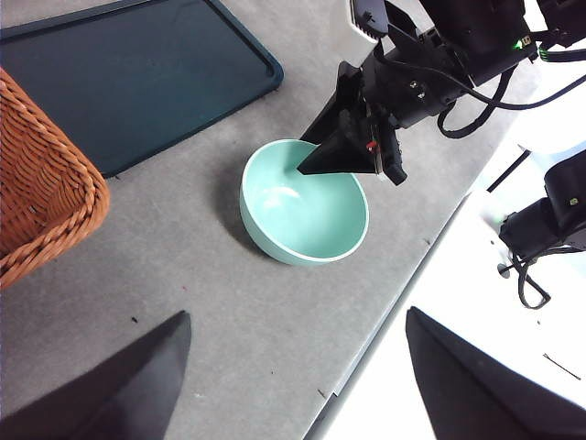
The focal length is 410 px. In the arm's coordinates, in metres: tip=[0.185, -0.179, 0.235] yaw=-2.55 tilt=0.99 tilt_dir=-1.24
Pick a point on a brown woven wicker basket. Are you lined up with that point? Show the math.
Brown woven wicker basket: at (53, 192)
Where the gripper would land if lowered vertically: (191, 424)
Error right in the image ~ -0.120 m
Error up in the image ~ 0.134 m
Image right, in the arm's axes = (cos(yaw), sin(yaw)) = (cos(-2.55), sin(-2.55)) = (-0.830, -0.558)
Image up, in the arm's axes = (-sin(yaw), cos(yaw)) = (0.558, -0.830)
Move = error right * image right + error up * image up = -0.120 * (-0.830, -0.558) + 0.134 * (0.558, -0.830) = (0.174, -0.044) m
Target = tip + move = (0.185, -0.179) + (0.174, -0.044) = (0.359, -0.223) m
Distance to move = sqrt(0.174**2 + (-0.044)**2) = 0.179 m
Lined up (within 0.02 m)? 0.179 >= 0.02, so no
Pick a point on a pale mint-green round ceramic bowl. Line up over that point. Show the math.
Pale mint-green round ceramic bowl: at (308, 220)
Where the gripper would land if lowered vertically: (191, 424)
Error right in the image ~ 0.084 m
Error up in the image ~ 0.181 m
Image right, in the arm's axes = (cos(yaw), sin(yaw)) = (cos(-2.55), sin(-2.55)) = (-0.830, -0.558)
Image up, in the arm's axes = (-sin(yaw), cos(yaw)) = (0.558, -0.830)
Move = error right * image right + error up * image up = 0.084 * (-0.830, -0.558) + 0.181 * (0.558, -0.830) = (0.031, -0.197) m
Target = tip + move = (0.185, -0.179) + (0.031, -0.197) = (0.216, -0.376) m
Distance to move = sqrt(0.031**2 + (-0.197)**2) = 0.199 m
Already lined up (within 0.02 m)? 0.199 >= 0.02, so no
